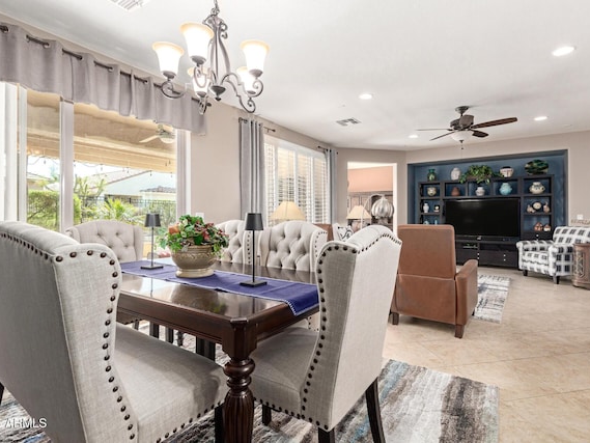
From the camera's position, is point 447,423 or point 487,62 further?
point 487,62

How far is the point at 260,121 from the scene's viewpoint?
509cm

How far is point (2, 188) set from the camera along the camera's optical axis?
248 centimetres

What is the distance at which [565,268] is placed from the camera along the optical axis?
4.96 meters

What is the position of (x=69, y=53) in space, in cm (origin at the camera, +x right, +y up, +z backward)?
(-178, 134, -271)

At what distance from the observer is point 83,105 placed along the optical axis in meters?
3.09

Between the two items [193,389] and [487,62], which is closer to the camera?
[193,389]

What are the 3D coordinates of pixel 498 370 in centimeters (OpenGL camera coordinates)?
(142, -104, -229)

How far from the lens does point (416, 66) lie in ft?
10.9

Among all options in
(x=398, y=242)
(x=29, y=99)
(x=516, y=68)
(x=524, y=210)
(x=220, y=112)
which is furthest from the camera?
(x=524, y=210)

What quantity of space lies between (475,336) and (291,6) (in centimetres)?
307

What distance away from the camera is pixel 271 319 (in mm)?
1251

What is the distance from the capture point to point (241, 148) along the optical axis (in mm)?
4548

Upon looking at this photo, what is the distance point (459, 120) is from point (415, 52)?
173cm

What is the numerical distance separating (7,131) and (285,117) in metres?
3.38

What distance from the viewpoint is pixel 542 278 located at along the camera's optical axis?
17.9ft

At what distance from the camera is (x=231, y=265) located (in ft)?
7.72

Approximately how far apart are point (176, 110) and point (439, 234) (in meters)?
2.91

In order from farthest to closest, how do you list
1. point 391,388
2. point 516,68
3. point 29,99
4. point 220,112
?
point 220,112 → point 516,68 → point 29,99 → point 391,388

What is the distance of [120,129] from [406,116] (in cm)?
383

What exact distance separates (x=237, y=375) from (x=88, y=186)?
9.00 feet

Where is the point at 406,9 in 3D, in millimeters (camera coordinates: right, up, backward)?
(810, 1526, -2384)
